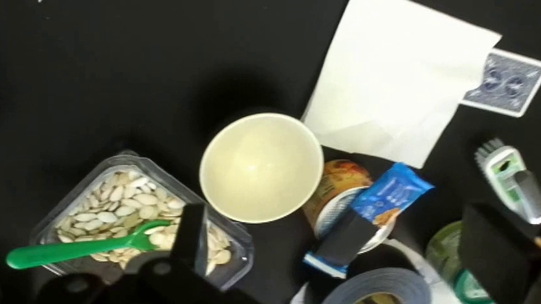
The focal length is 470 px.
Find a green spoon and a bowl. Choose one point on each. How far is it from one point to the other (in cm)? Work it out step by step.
Green spoon: at (89, 248), depth ≈ 42.7 cm
Bowl: at (261, 169), depth ≈ 45.9 cm
Gap across the image ≈ 17.1 cm
Depth gap = 45.9 − 42.7 = 3.2 cm
Total distance = √(gap across the image² + depth gap²) = √(17.1² + 3.2²) = 17.4 cm
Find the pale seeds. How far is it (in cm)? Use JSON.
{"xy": [115, 207], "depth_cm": 44.6}
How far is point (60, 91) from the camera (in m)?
0.432
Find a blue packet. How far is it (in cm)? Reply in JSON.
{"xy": [391, 193], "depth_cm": 46.7}
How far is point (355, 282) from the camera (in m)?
0.558
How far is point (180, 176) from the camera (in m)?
0.499
